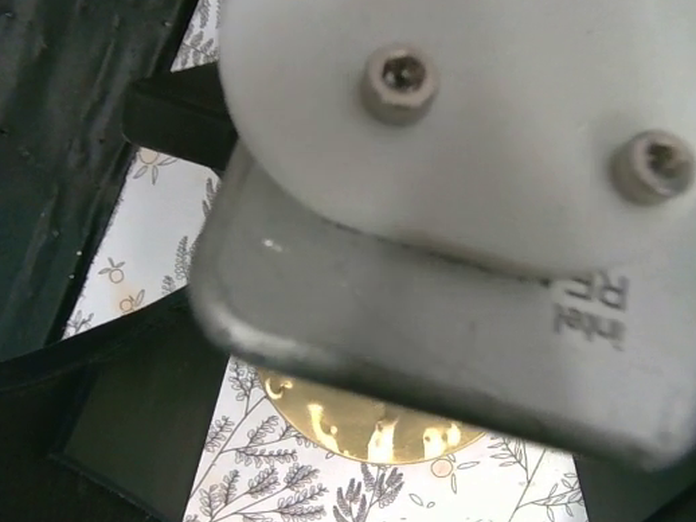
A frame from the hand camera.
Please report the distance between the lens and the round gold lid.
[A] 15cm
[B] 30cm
A
